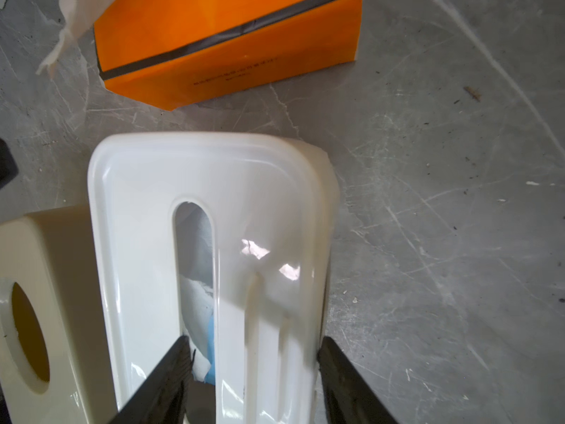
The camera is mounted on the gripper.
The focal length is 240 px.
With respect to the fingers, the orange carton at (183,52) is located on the left.
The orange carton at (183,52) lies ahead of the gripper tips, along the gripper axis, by 10.1cm.
